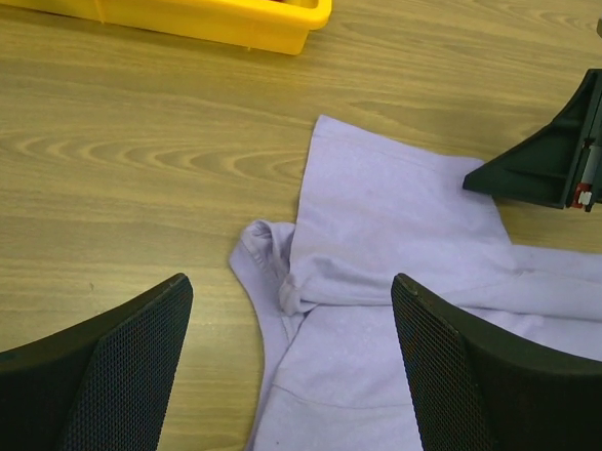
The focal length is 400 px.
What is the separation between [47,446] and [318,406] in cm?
24.0

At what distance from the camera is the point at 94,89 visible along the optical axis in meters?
0.34

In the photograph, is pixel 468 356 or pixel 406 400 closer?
pixel 468 356

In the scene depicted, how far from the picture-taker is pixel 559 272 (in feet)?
1.20

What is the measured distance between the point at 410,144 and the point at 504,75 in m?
0.16

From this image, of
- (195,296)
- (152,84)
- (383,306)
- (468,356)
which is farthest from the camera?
(152,84)

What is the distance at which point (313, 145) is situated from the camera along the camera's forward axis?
1.180 ft

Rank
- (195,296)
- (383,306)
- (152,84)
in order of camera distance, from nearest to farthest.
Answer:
(195,296) → (383,306) → (152,84)

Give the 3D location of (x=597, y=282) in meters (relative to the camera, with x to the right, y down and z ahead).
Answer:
(0.280, 0.054, 0.371)

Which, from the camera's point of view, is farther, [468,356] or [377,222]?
[377,222]

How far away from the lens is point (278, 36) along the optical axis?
35.7 centimetres

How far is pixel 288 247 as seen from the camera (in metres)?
0.31

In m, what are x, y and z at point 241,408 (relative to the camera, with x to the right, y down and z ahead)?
(-0.042, 0.131, 0.283)

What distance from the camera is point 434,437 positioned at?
0.337 ft

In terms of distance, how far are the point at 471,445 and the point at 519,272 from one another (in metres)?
0.32

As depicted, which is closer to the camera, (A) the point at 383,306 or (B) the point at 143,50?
(A) the point at 383,306

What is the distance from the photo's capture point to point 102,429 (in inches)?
3.41

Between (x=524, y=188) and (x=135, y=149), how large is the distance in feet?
1.03

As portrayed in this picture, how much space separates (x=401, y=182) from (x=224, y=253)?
0.17 metres

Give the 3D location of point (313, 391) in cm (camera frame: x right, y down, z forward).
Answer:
(0.9, 11.9, 28.5)

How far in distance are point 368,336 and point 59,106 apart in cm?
30.9

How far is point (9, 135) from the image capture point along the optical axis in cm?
31.0

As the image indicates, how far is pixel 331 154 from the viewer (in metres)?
0.36
